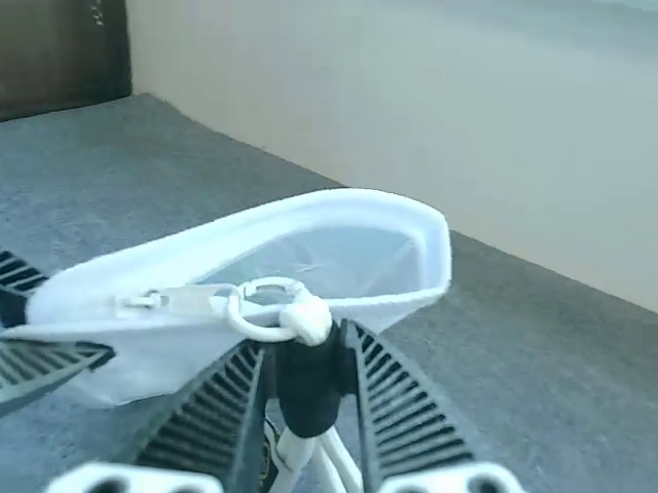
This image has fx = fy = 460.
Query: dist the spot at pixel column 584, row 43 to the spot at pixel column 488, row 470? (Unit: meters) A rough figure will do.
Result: 0.40 m.
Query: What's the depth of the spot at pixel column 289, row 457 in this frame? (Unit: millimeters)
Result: 140 mm.
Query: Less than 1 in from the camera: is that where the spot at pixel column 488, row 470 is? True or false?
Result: False.
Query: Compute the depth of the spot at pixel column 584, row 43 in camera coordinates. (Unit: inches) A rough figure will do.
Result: 15 in.
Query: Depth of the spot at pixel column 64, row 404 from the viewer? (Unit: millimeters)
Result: 272 mm.
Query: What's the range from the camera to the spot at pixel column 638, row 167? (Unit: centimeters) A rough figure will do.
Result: 40 cm.
